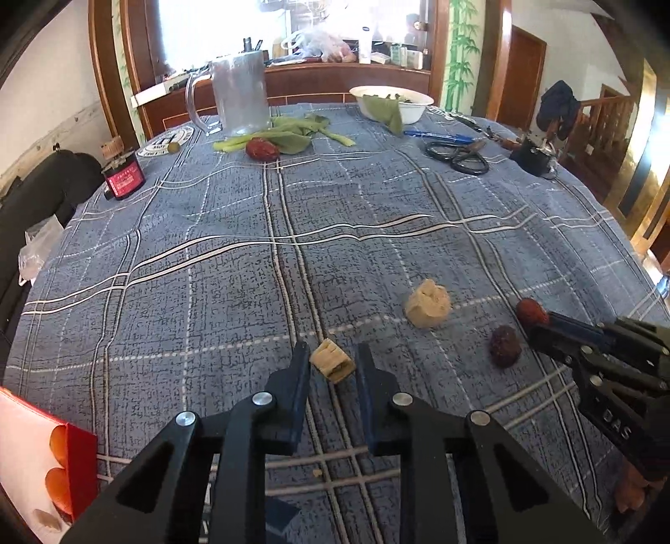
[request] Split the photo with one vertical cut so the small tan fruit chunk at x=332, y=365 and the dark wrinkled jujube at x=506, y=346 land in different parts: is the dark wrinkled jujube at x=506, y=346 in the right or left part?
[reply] Right.
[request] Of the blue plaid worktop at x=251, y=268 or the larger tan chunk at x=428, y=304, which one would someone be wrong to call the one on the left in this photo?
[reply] The larger tan chunk.
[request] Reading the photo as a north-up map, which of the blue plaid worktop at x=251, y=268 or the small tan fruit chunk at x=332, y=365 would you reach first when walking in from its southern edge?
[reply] The small tan fruit chunk.
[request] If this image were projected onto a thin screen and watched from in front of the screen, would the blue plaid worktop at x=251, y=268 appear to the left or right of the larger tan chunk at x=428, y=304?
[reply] Left.
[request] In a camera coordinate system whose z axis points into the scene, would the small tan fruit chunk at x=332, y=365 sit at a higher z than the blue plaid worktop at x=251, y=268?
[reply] No.
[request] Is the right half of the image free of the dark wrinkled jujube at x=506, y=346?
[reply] No.
